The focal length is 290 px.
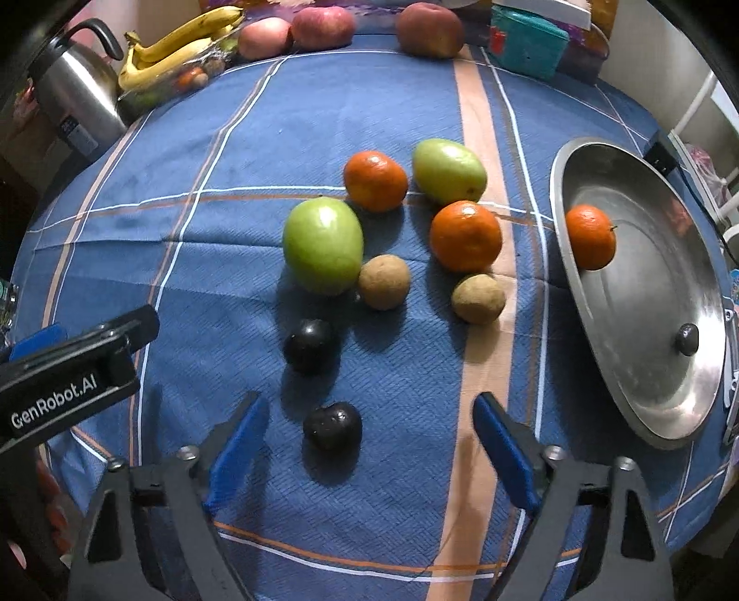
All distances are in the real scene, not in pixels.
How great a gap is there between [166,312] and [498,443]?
19.2 cm

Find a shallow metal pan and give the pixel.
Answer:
[655,370]

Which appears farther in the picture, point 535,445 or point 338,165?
point 338,165

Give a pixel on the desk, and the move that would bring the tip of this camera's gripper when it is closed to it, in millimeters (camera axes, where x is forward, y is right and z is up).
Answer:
(323, 115), offset (51, -37, 196)

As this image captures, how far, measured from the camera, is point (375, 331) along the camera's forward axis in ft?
0.457

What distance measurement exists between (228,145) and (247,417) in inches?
8.41

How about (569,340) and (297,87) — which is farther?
(297,87)

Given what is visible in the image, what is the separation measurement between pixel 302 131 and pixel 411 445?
8.68 inches

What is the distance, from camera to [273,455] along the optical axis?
12.6 centimetres

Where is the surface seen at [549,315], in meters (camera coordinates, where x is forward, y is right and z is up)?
(0.134, 0.101, 0.001)

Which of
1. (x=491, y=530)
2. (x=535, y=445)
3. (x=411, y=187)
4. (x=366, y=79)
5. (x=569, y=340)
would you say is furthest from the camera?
(x=366, y=79)

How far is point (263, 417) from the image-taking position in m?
0.102

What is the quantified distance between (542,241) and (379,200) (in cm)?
10.1

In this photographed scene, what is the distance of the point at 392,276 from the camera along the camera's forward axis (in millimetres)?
123

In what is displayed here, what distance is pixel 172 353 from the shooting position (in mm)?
142

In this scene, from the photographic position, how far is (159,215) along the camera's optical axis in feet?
0.559

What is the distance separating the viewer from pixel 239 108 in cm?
19.7

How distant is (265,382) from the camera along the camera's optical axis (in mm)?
136

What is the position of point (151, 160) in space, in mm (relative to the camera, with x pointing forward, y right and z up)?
(193, -223, 162)
